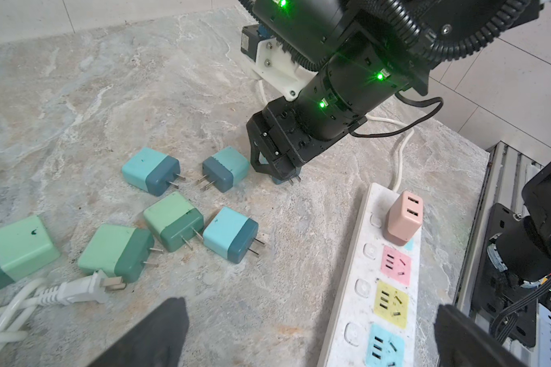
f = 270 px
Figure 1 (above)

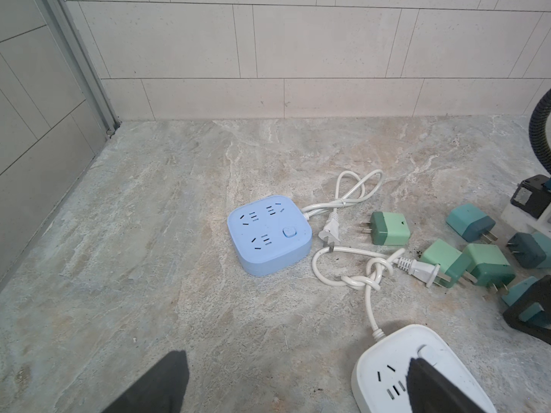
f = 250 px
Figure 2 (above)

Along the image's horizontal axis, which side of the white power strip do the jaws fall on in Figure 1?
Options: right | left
left
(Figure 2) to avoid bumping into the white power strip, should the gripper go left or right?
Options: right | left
left
